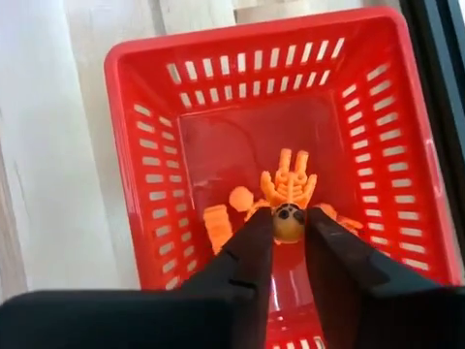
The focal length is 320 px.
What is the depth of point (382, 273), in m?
0.07
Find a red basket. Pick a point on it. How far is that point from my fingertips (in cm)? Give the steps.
Where the fingertips would meet: at (295, 226), depth ≈ 10.9 cm
Red basket: at (237, 92), depth ≈ 15.6 cm
Ahead = object depth − fingertip depth = 15.6 − 10.9 = 4.7 cm
Right of the fingertips ≈ -2.4 cm
Down from the fingertips ≈ -5.8 cm
Distance = √(ahead² + right² + down²) = √(4.7² + (-2.4)² + (-5.8)²) = 7.8 cm
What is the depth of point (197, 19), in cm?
17.3
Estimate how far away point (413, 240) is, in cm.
13.5
